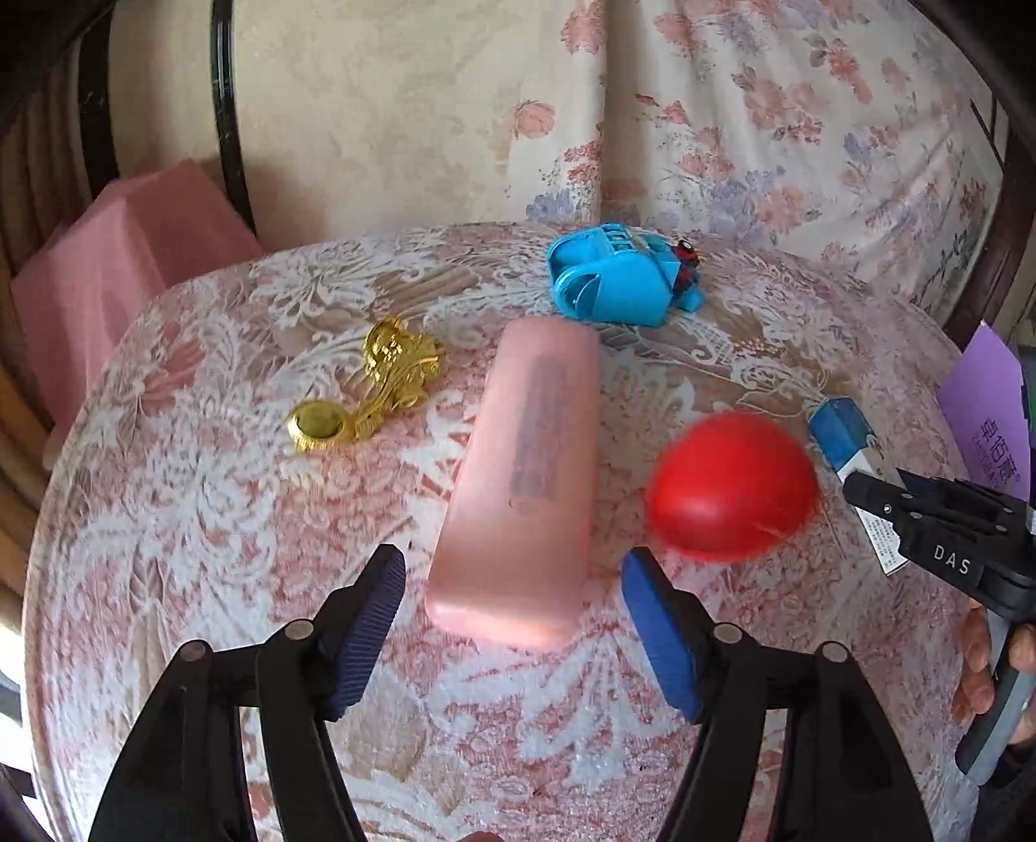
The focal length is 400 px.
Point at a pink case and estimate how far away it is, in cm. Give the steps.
Location: (518, 499)
Opposite edges: (459, 469), (594, 492)
Apparent span = √((594 − 459)² + (492 − 469)²) = 137 px
Real span ≈ 4.6 cm
Depth = focal length × real span / apparent span = 400 × 4.6 / 137 = 13.4 cm
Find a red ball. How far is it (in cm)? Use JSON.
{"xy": [732, 489], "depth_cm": 12.7}
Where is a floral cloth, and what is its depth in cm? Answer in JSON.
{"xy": [195, 519], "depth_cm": 14.1}
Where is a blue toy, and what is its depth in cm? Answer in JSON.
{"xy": [609, 282], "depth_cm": 21.6}
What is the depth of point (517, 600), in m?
0.108
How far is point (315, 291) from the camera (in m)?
0.254
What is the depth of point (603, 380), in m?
0.208
